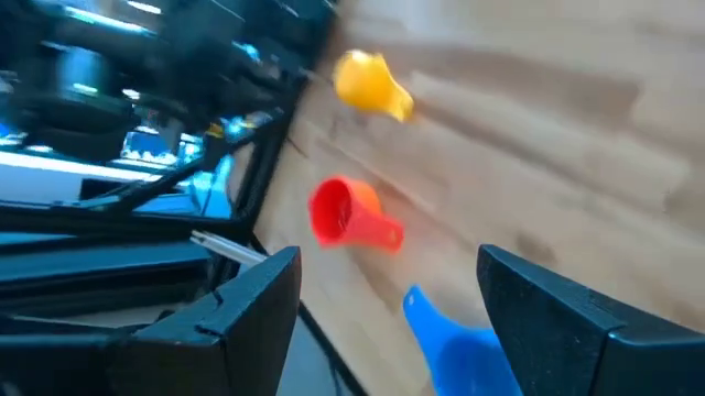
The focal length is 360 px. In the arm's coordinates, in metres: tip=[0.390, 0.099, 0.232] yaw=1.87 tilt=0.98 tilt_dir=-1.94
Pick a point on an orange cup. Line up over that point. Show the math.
Orange cup: at (350, 221)
Spot straight below the gripper: (619, 261)
Error right in the image ≈ -0.227 m
Error up in the image ≈ 0.043 m
Image right, in the arm's axes = (cos(yaw), sin(yaw)) = (cos(1.87), sin(1.87)) = (-0.295, 0.956)
Image up, in the arm's axes = (-sin(yaw), cos(yaw)) = (-0.956, -0.295)
Move = error right · image right + error up · image up = -0.227 · (-0.295, 0.956) + 0.043 · (-0.956, -0.295) = (0.026, -0.230) m
Target = tip + move = (0.390, 0.099) + (0.026, -0.230) = (0.416, -0.131) m
Distance to move = √(0.026² + (-0.230)²) = 0.231 m
Lined up already (within 0.02 m)? 0.231 ≥ 0.02, so no
